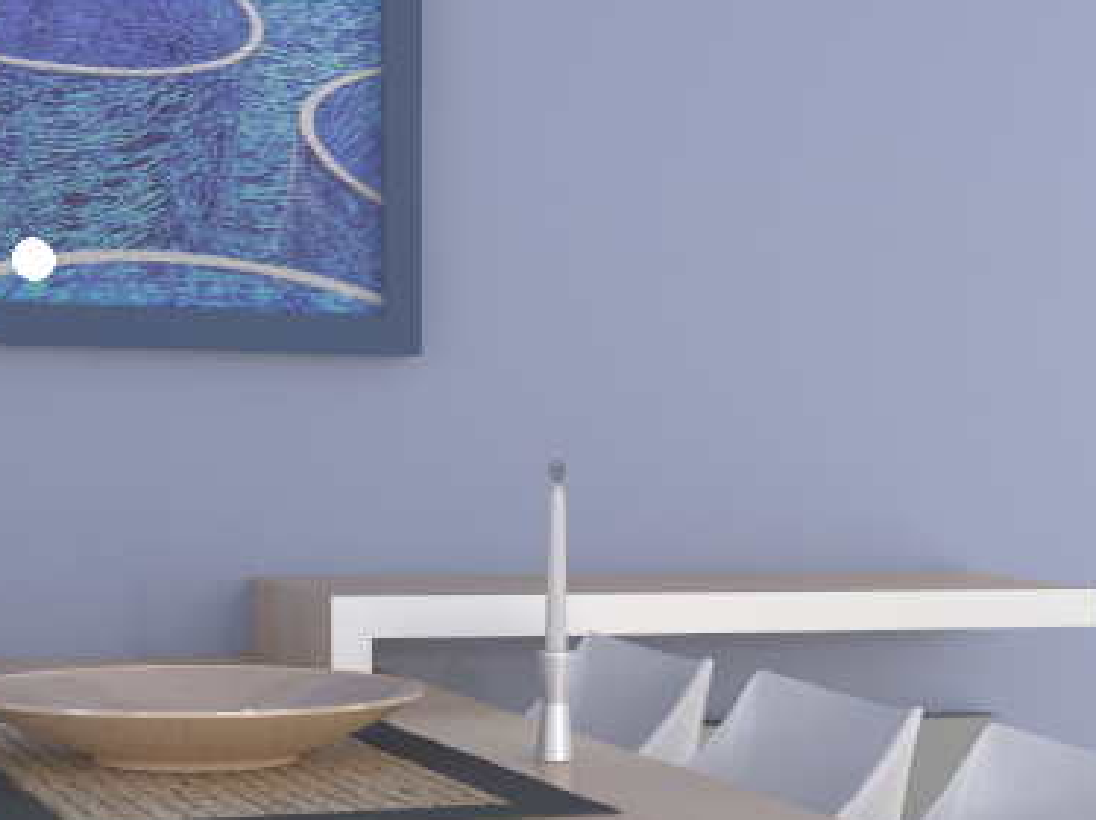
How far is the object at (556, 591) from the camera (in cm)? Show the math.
Opposite edges: (550, 463), (560, 762)
True size ≈ 33.7 cm
Apparent size = √((560 - 550)² + (762 - 463)²) = 299 px
Focal length ≈ 2600 px
Depth = focal length · true size / apparent size = 2600 · 33.7 / 299 = 293.0 cm
